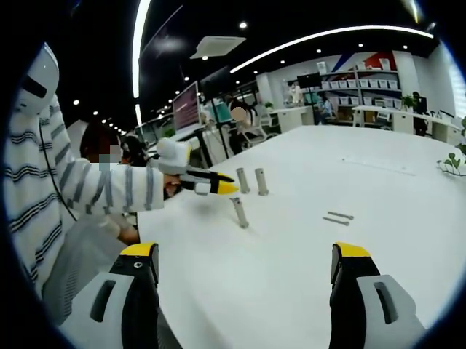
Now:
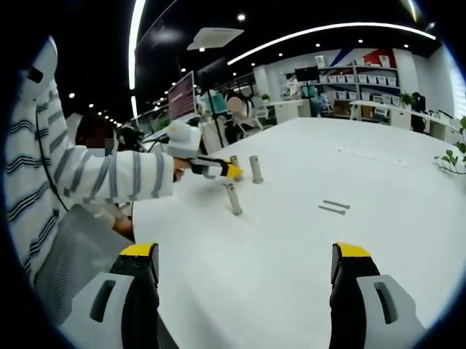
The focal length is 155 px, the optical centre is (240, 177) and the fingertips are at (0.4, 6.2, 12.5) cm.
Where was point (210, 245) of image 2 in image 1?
[216, 257]
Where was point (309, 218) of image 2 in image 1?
[314, 230]
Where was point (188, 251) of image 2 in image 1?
[194, 263]
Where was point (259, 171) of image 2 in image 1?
[264, 183]
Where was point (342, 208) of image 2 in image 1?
[346, 219]
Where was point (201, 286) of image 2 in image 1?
[206, 295]
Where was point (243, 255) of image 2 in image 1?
[248, 267]
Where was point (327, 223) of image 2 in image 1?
[330, 234]
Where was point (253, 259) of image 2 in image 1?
[258, 270]
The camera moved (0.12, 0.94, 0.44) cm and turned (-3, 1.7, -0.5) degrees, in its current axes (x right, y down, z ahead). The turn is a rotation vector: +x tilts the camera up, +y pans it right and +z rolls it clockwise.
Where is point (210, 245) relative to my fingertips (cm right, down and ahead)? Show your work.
Same point in image 1: (216, 257)
Lens distortion: small
Corrected for the turn = (216, 257) rotated by (3, -1.7, 0.5) degrees = (211, 247)
Disparity in y = 247 - 245 = 2 px, too small to triangulate
Estimated depth ~ 23.0 cm
Right of the camera ~ -4.8 cm
Down from the camera ~ 10.9 cm
Offset = (right, down, depth) - fingertips = (-4.8, 10.9, 23.0) - (0.4, 6.2, 12.5) = (-5.2, 4.7, 10.5) cm
Between the fingers? no
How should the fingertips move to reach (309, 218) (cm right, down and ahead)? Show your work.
Same point in image 1: (314, 230)
Lens distortion: too large to triangulate
Estimated depth ~ 23.0 cm
Right of the camera ~ 11.4 cm
Down from the camera ~ 6.7 cm
Offset = (right, down, depth) - fingertips = (11.4, 6.7, 23.0) - (0.4, 6.2, 12.5) = (11.0, 0.5, 10.5) cm
Between the fingers? no
